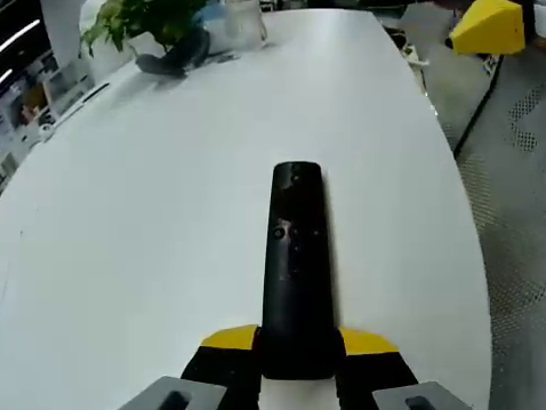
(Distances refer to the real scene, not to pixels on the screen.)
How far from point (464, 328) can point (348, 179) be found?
0.476 ft

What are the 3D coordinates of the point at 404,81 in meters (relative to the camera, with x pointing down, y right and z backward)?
(-0.192, 0.197, -0.296)

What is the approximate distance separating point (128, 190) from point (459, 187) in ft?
1.075

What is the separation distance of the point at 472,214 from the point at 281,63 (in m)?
0.381

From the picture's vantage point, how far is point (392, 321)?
119 mm

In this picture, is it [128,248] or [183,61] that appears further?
[183,61]

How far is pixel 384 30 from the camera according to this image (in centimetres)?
53.9

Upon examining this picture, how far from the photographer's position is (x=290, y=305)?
0.364ft

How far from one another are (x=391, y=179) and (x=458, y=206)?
6.3 cm

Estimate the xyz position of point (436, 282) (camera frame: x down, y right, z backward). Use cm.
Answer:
(5.2, 10.5, -12.5)

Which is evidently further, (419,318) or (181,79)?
(181,79)

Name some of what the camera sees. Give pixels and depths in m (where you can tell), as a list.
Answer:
- long black remote (297,256): 0.126 m
- glass jar (245,23)
- white table (152,210): 0.207 m

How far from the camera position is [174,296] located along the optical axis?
15.3cm

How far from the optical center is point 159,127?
30.3cm

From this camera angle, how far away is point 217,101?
1.037 ft

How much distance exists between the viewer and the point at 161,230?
7.50 inches

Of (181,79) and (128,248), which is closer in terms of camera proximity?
(128,248)

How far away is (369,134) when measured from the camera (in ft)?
0.734
